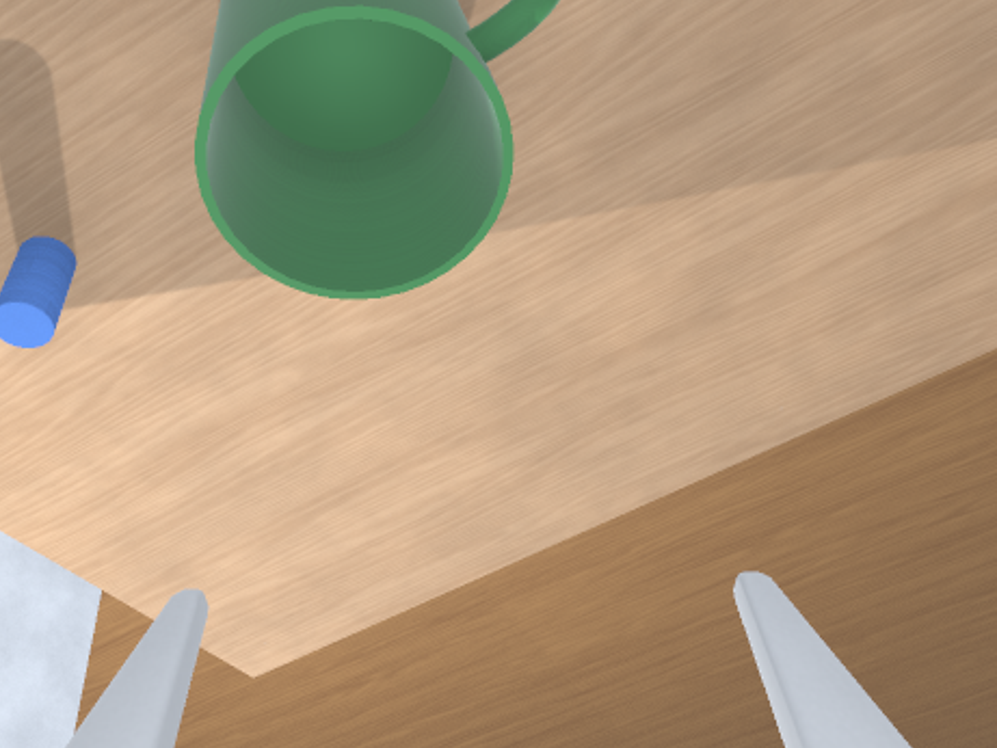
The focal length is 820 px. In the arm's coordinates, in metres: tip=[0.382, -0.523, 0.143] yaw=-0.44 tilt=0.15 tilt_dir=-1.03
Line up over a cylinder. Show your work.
Cylinder: at (33, 292)
Going straight down, the gripper lands at: (358, 3)
Error right in the image: about -0.133 m
Error up in the image: about -0.081 m
Image right, in the arm's axes = (cos(yaw), sin(yaw)) = (cos(-0.44), sin(-0.44)) = (0.905, -0.426)
Image up, in the arm's axes = (-sin(yaw), cos(yaw)) = (0.426, 0.905)
Move = error right * image right + error up * image up = -0.133 * (0.905, -0.426) + (-0.081) * (0.426, 0.905) = (-0.155, -0.017) m
Goal = tip + move = (0.382, -0.523) + (-0.155, -0.017) = (0.227, -0.540) m
Length of the move = sqrt((-0.155)^2 + (-0.017)^2) = 0.156 m
Already lined up (within 0.02 m)? 0.156 >= 0.02, so no
